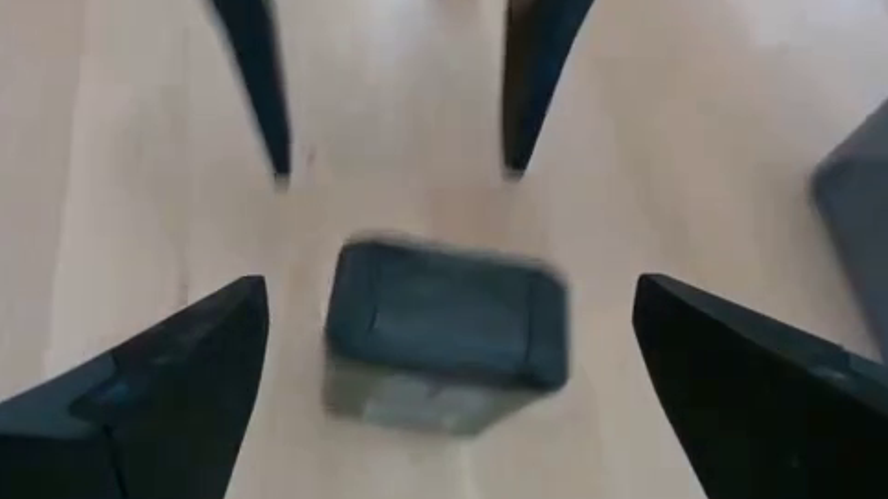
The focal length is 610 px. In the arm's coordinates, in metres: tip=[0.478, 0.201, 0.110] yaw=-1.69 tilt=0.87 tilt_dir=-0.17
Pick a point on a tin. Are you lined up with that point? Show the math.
Tin: pixel (446, 330)
Going straight down, the gripper lands at: (430, 360)
Gap right in the picture ≈ 0.004 m
Gap up in the picture ≈ 0.007 m
Picture right, in the arm's axes = (cos(yaw), sin(yaw)) = (cos(-1.69), sin(-1.69)) = (-0.119, -0.993)
Picture up, in the arm's axes = (-sin(yaw), cos(yaw)) = (0.993, -0.119)
Move = gap right × picture right + gap up × picture up = 0.004 × (-0.119, -0.993) + 0.007 × (0.993, -0.119) = (0.006, -0.005) m
Goal = tip + move = (0.478, 0.201) + (0.006, -0.005) = (0.484, 0.196) m
Distance to move = √(0.006² + (-0.005)²) = 0.008 m
Lined up (within 0.02 m)? 0.008 < 0.02, so yes
